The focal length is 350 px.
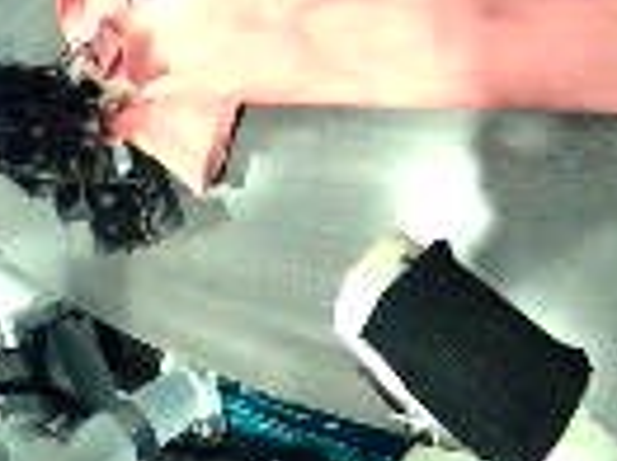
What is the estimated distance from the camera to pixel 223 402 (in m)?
0.52

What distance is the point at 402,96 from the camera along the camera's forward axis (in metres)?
0.24

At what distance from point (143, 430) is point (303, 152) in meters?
0.43

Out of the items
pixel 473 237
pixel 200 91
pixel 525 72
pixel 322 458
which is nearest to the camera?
pixel 525 72

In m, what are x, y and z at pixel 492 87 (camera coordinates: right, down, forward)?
(0.119, -0.092, 0.209)

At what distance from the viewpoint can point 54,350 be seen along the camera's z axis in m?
1.42

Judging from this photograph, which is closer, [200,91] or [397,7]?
[397,7]

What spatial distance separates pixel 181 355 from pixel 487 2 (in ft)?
1.55

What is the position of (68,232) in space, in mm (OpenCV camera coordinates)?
(-387, 0, 497)

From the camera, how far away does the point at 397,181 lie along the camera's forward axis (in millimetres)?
261

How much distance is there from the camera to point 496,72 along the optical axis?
20.2 centimetres

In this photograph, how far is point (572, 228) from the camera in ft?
0.69

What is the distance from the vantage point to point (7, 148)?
8.02 inches

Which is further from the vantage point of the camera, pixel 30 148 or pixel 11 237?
pixel 11 237

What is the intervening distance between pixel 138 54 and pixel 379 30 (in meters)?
0.25

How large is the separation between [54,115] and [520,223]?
0.36 metres

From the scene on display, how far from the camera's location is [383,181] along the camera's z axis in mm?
265

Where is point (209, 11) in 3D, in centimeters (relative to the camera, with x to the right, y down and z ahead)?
(-8.5, -20.0, 28.4)

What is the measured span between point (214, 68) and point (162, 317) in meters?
0.31

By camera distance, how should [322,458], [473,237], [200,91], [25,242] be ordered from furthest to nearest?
[25,242], [322,458], [200,91], [473,237]

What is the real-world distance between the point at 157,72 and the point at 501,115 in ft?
1.00

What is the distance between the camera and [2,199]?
0.64 meters

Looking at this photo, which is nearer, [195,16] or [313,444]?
[195,16]
